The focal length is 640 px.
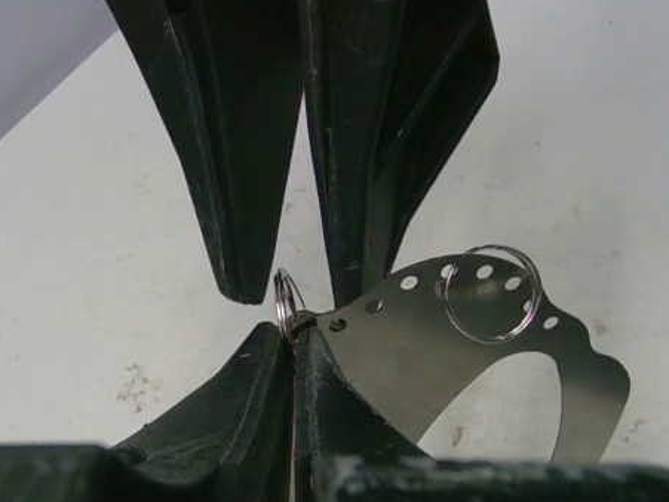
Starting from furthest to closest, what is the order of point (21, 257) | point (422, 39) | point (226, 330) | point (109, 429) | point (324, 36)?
1. point (21, 257)
2. point (226, 330)
3. point (109, 429)
4. point (422, 39)
5. point (324, 36)

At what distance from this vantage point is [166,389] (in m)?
0.38

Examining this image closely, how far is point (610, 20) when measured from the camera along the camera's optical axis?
556 millimetres

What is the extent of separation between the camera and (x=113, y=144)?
1.998 feet

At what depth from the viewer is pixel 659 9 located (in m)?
0.55

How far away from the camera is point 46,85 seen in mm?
772

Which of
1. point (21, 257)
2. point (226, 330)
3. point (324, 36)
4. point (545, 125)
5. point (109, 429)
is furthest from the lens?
point (21, 257)

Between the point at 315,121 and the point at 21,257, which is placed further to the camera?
the point at 21,257

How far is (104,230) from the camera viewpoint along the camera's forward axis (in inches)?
20.04

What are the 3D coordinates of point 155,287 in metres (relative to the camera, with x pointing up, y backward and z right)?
(-0.026, -0.444, -0.126)

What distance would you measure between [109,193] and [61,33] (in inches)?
14.34

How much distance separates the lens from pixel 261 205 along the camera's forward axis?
0.17m

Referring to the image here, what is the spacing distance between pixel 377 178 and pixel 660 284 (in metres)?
0.27

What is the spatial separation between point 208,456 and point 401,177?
0.10m

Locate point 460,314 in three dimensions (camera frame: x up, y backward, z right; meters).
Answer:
(-0.015, -0.154, 0.030)

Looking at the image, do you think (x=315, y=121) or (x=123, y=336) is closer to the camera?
(x=315, y=121)

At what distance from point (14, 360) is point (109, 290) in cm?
7.8

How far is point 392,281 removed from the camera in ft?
0.50

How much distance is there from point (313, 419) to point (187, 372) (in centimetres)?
31.0

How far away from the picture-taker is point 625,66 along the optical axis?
0.50 m

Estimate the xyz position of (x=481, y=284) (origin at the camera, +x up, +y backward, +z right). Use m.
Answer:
(-0.008, -0.152, 0.034)

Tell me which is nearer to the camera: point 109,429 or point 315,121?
point 315,121

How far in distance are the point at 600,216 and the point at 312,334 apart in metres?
0.31
